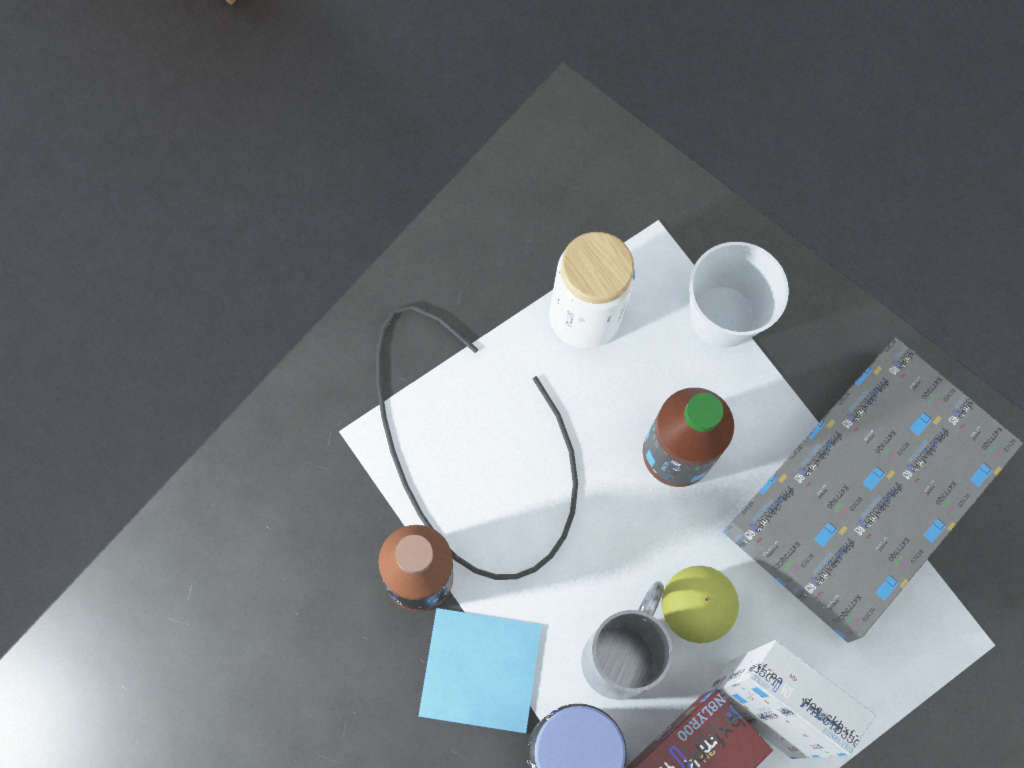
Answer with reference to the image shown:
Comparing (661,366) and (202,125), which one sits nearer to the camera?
(661,366)

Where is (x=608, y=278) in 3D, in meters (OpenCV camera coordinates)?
(0.083, -0.090, 1.153)

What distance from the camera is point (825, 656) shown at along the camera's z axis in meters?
1.202

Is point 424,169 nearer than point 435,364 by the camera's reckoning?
No

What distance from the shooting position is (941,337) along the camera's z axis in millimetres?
2303

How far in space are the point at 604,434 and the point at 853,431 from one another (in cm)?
22.5

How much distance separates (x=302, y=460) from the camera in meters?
1.239

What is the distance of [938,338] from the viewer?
2.302 m

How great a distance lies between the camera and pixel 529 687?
46.55 inches

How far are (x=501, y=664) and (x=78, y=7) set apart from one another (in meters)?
1.728

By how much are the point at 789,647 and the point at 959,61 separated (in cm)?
160.2

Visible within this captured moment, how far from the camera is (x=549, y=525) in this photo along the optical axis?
4.027 ft

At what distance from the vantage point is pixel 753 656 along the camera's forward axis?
107.1cm

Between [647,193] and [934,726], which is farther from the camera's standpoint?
[647,193]

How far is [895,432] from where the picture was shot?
121.3 centimetres

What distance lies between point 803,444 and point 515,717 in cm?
35.2

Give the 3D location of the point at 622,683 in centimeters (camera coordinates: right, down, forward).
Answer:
(9.7, 26.4, 118.6)

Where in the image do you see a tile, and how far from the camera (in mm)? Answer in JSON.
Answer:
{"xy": [480, 670], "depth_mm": 1185}
